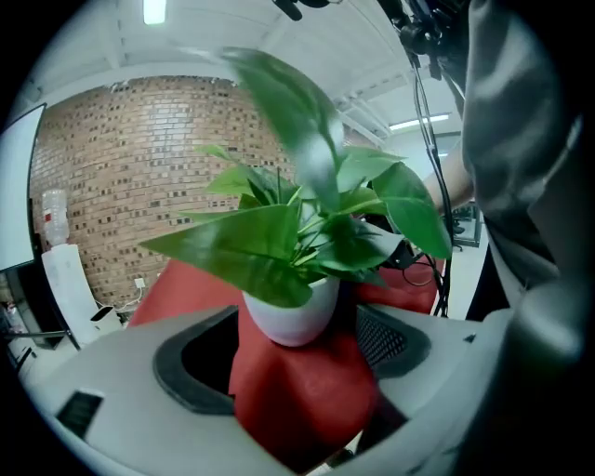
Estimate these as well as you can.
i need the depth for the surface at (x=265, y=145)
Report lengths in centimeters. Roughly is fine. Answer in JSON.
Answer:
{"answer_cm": 197}
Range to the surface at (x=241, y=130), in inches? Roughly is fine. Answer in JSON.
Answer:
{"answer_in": 68}
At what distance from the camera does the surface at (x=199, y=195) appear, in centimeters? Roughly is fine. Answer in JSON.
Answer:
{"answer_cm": 155}
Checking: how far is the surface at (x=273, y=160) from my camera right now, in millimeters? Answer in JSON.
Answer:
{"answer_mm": 2093}
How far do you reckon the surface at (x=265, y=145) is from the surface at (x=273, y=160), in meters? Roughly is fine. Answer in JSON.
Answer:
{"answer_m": 0.27}
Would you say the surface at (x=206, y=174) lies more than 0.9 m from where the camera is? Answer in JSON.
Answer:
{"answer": true}
